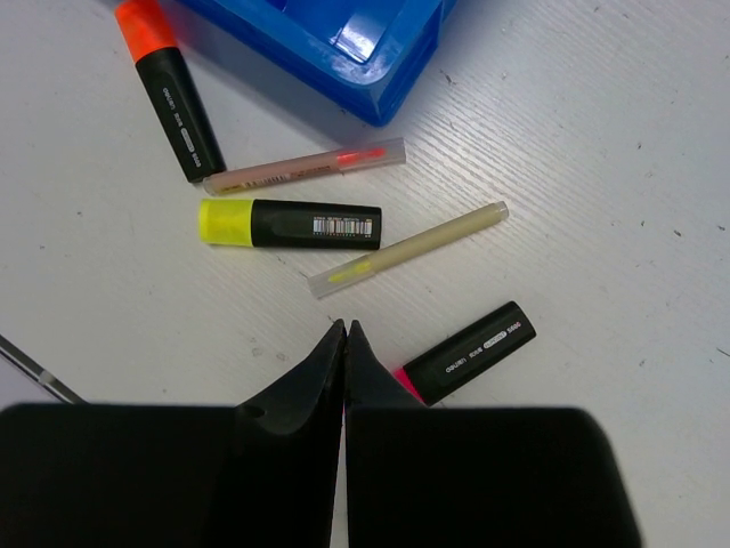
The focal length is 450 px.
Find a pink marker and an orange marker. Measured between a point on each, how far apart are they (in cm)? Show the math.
Pink marker: pixel (468, 351), depth: about 24.6 cm
Orange marker: pixel (171, 90), depth: about 25.2 cm
Difference across the image: about 22.2 cm
Depth difference = 25.2 - 24.6 = 0.6 cm
Straight-line distance = sqrt(difference across the image^2 + depth difference^2) = sqrt(22.2^2 + 0.6^2) = 22.2 cm
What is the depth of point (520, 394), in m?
0.258
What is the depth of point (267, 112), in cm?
26.0
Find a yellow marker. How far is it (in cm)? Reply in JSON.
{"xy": [290, 224], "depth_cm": 25.0}
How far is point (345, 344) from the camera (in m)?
0.123
